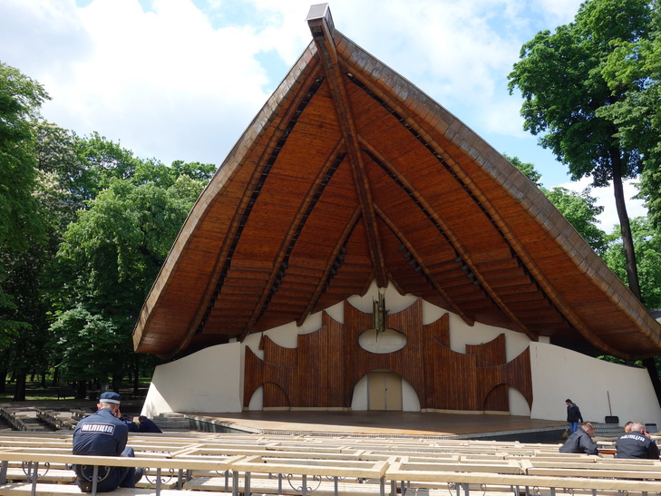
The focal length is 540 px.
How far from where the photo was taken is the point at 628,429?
6.37m

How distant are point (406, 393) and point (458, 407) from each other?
2.13m

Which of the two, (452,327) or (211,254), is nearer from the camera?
(211,254)

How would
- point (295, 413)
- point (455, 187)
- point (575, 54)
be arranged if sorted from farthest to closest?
1. point (575, 54)
2. point (295, 413)
3. point (455, 187)

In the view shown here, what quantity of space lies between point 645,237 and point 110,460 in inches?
1258

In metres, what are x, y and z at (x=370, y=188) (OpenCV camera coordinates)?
(1.27, -1.90, 17.13)

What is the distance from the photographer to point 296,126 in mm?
13763

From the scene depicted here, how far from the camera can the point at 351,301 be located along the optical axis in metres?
21.2

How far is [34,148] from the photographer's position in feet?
93.4

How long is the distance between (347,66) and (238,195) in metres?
4.61

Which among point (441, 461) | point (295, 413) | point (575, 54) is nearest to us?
point (441, 461)

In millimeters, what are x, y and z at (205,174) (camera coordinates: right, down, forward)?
(-8807, -5172, 37876)

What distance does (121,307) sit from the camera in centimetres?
2342

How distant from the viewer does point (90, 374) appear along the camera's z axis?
2230cm

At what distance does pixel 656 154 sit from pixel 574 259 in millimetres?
5093

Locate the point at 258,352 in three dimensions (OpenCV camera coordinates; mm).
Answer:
(-2693, 3919, 20241)

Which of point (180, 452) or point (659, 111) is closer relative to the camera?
point (180, 452)

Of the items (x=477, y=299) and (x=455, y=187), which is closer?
(x=455, y=187)

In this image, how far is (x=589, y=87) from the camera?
20.7 metres

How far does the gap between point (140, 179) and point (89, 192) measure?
4.24 m

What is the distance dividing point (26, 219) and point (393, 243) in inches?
488

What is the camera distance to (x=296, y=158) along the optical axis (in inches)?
580

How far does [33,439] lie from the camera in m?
5.61
